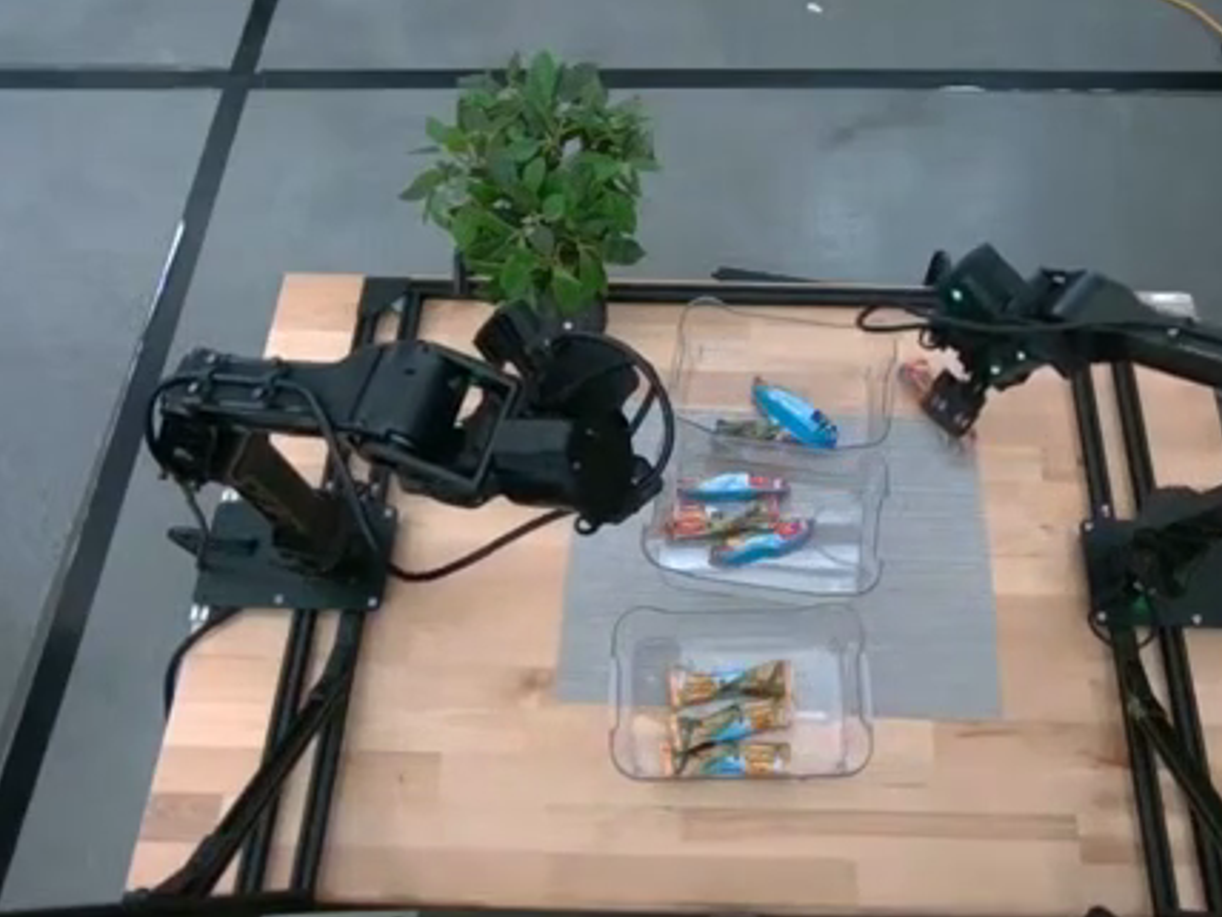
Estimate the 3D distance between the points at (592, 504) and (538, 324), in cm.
18.3
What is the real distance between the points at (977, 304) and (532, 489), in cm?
49.9
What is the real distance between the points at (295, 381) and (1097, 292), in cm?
63.9
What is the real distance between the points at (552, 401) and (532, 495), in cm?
9.6
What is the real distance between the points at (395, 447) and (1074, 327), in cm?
56.6
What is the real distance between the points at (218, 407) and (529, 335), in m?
0.208
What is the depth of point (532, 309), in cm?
67.5
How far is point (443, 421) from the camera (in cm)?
54.3
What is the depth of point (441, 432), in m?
0.542
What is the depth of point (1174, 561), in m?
0.916
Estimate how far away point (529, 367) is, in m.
0.678
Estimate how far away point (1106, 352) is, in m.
0.788
